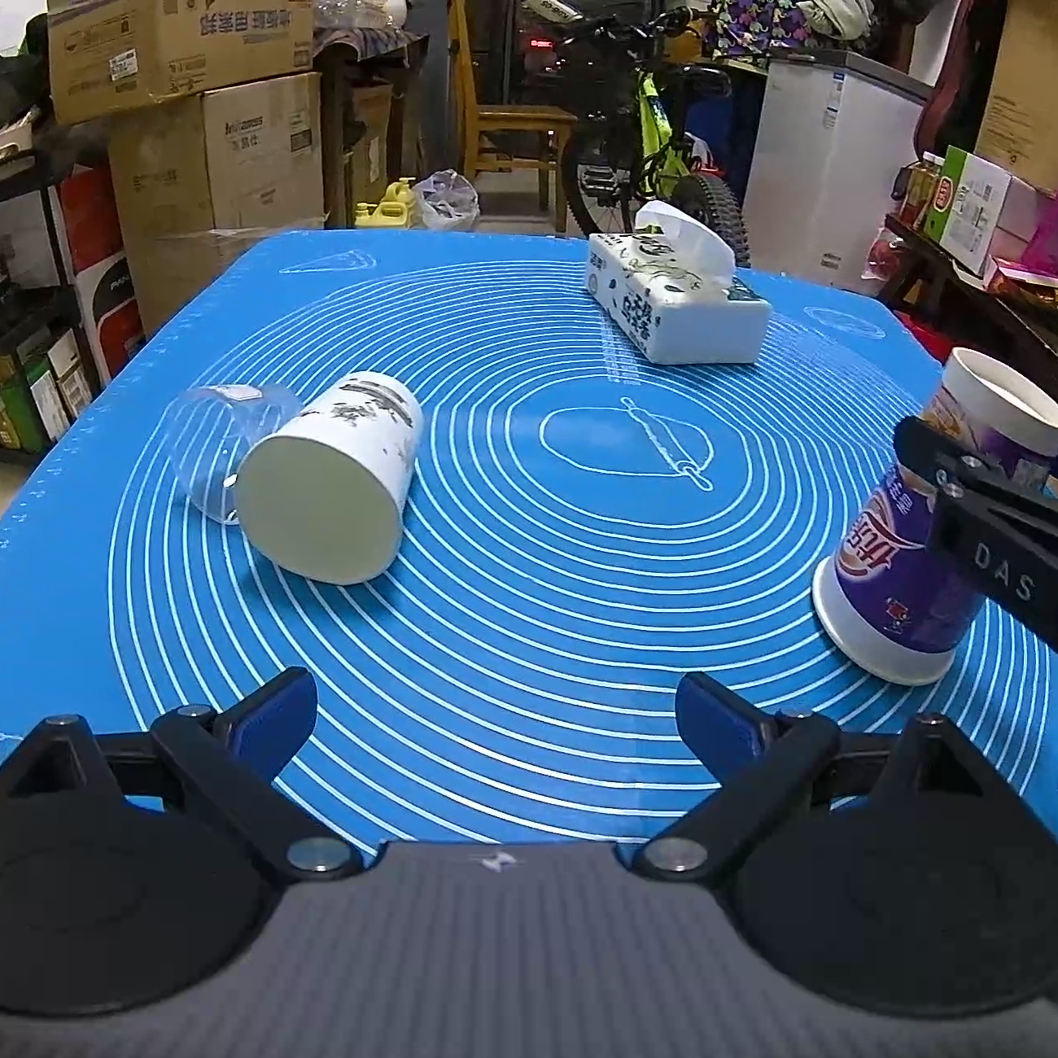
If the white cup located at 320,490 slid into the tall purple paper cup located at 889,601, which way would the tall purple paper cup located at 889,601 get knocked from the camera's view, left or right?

right

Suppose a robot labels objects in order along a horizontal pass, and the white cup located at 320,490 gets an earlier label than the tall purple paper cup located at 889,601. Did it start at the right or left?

left

